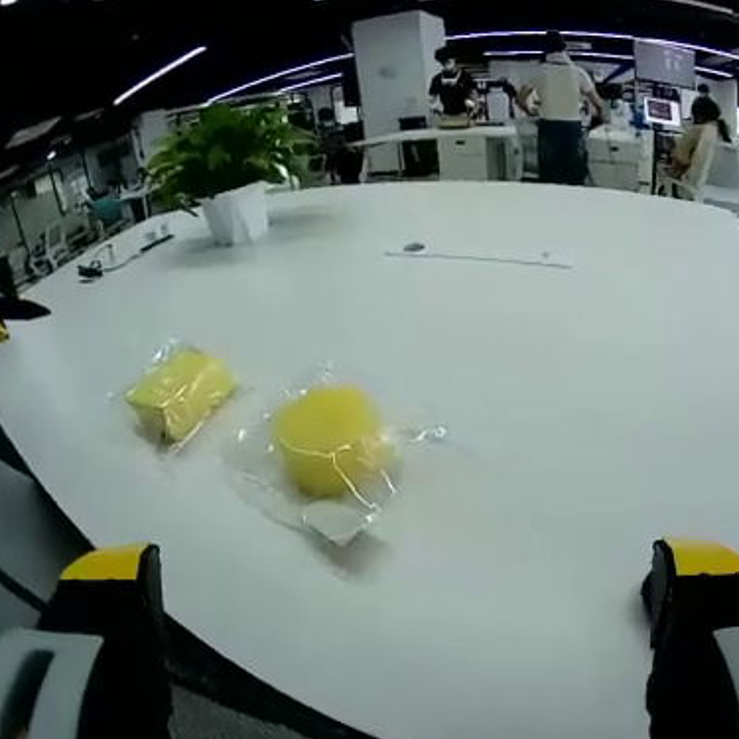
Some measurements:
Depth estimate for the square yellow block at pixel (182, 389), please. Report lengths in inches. 13.3
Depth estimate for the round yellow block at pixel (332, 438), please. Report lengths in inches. 10.6
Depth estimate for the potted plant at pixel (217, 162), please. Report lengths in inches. 26.9
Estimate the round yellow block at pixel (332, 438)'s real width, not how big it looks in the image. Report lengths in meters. 0.072
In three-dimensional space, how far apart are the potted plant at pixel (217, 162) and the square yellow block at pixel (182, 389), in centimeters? 57.0
